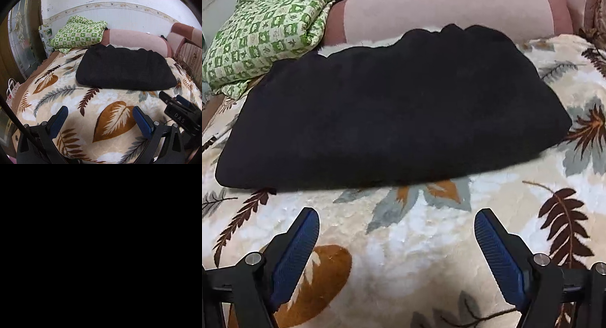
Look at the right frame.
Is it more than 0.3 metres from the camera to the point at (221,71)? Answer: Yes
Say the depth of the point at (546,188). Answer: 0.220 metres
Along the viewing direction, how far away is the point at (313,85)? Answer: 0.269 metres
whats closer to the camera the point at (411,201) or the point at (540,274) Answer: The point at (540,274)
Which is nearer to us in this shot, the point at (411,162) or the point at (585,39)? Answer: The point at (411,162)
